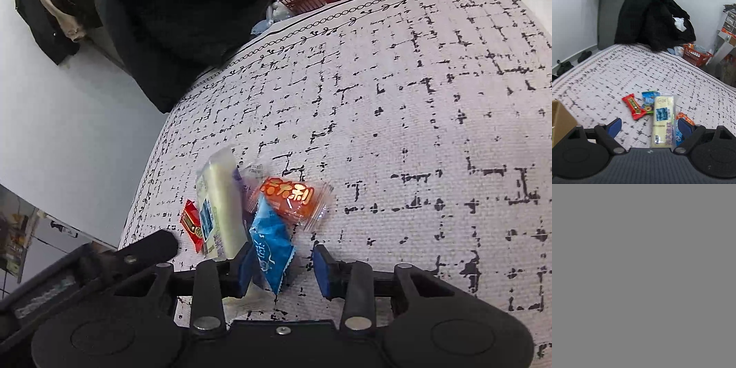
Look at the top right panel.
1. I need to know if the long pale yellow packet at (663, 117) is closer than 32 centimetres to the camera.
yes
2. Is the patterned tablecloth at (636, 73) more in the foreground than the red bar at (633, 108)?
no
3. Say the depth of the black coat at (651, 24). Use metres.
Close to 0.391 metres.
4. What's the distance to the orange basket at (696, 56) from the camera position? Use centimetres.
Roughly 44.4 centimetres.
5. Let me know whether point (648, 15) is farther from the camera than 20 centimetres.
yes
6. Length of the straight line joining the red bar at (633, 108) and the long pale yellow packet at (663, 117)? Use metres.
Just about 0.074 metres.
